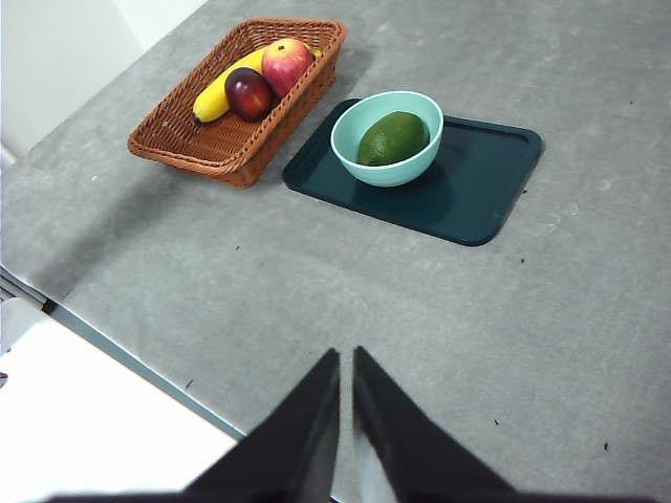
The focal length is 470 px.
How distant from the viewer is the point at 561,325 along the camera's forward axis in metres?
0.390

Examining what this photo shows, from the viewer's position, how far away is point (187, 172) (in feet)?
2.057

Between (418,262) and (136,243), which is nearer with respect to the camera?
(418,262)

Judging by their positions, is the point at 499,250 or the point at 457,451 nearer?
the point at 457,451

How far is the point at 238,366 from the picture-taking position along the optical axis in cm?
43.9

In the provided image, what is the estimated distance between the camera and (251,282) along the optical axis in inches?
19.42

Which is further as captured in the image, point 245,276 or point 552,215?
point 245,276

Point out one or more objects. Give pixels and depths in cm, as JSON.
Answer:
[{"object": "bare table", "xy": [586, 315], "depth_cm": 39.0}, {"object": "avocado", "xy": [391, 138], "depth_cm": 49.0}]

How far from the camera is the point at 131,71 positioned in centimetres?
83.6

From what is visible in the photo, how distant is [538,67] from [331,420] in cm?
60.2

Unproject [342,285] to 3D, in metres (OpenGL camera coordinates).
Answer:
(-0.002, -0.035, -0.464)

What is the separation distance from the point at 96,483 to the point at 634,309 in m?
0.494

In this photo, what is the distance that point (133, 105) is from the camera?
764 mm

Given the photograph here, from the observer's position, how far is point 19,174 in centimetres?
72.5

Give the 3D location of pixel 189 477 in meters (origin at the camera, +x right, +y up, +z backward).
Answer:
(-0.131, -0.192, -0.401)

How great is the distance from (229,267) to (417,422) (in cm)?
45.1

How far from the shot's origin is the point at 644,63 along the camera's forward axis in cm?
54.6

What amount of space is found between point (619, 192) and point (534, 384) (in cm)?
21.4
